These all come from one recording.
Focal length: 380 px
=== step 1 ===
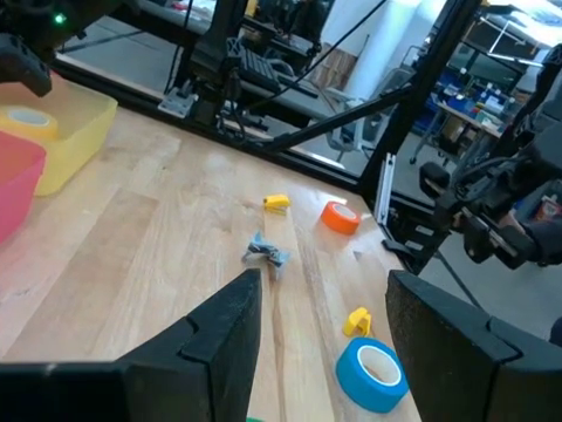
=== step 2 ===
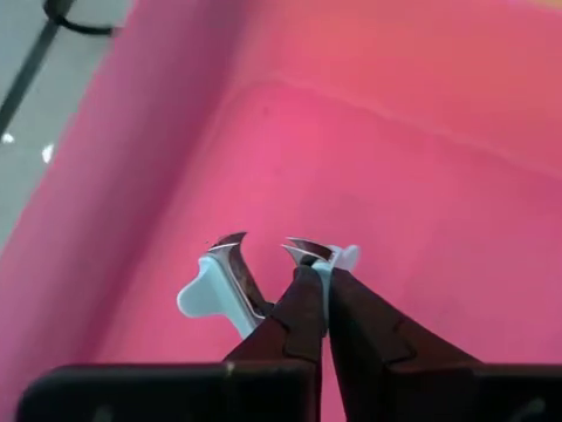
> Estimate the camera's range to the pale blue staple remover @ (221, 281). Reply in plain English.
The range from the camera to the pale blue staple remover @ (221, 281) is 13.1 cm.
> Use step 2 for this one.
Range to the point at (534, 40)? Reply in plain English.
Judging by eye, the point at (534, 40) is 15.1 cm from the camera.
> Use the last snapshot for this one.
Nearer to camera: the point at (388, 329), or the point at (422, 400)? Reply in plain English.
Of the point at (422, 400) and the point at (388, 329), the one nearer the lens is the point at (422, 400).
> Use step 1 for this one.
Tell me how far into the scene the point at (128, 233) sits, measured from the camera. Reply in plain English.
The camera's distance to the point at (128, 233) comes out to 38.9 cm.
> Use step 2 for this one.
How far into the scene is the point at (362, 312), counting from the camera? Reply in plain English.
The point at (362, 312) sits 7.7 cm from the camera.
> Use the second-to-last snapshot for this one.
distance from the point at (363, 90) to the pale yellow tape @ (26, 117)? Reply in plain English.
From the point at (363, 90) to the pale yellow tape @ (26, 117) it is 479.5 cm.
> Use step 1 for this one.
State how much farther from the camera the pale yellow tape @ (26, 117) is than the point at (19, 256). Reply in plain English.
The pale yellow tape @ (26, 117) is more remote from the camera than the point at (19, 256) by 13.7 cm.
